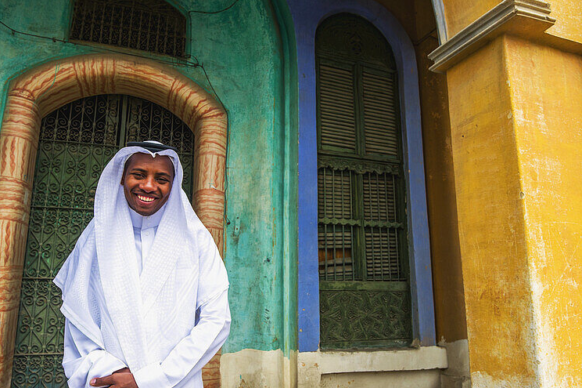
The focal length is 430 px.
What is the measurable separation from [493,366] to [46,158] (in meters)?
3.86

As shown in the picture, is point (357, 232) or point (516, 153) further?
point (357, 232)

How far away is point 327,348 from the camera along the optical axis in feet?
13.5

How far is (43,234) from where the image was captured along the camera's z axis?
3.70m

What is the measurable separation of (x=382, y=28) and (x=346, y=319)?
3285mm

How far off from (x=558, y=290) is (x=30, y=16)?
4.60 m

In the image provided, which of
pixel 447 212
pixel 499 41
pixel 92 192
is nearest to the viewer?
pixel 499 41

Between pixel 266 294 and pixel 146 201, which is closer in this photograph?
pixel 146 201

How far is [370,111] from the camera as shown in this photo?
4.85 meters

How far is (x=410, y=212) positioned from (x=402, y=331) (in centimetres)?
124

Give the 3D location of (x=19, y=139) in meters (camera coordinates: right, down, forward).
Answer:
(-2.32, -0.46, 3.50)

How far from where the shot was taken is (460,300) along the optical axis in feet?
14.2

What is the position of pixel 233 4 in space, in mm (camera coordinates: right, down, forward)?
(-634, -2051, 4619)

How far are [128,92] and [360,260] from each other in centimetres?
289

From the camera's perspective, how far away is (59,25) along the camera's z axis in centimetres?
391

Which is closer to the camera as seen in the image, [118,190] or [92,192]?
[118,190]

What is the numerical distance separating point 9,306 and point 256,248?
2157mm

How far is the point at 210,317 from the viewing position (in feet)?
6.31

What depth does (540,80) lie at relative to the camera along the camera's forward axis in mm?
2498

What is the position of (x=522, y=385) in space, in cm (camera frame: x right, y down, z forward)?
(110, 91, 212)

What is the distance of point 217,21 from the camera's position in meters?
4.55

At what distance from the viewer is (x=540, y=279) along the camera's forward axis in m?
2.17

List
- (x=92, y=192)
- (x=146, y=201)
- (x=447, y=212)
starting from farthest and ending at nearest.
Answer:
(x=447, y=212) → (x=92, y=192) → (x=146, y=201)
